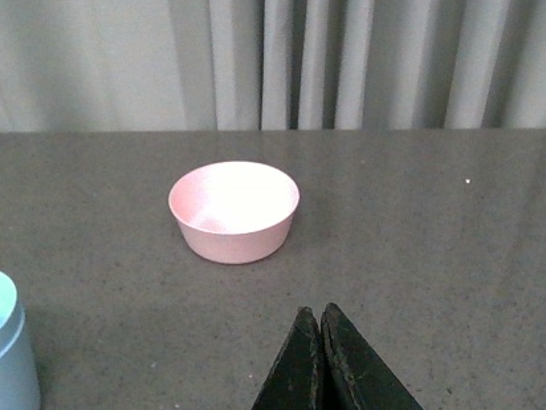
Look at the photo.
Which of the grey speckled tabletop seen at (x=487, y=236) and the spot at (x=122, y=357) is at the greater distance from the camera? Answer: grey speckled tabletop seen at (x=487, y=236)
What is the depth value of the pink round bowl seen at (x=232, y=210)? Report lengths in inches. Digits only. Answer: 21.4
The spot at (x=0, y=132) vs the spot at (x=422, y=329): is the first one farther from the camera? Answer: Yes
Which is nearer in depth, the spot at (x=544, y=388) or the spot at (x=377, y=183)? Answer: spot at (x=544, y=388)
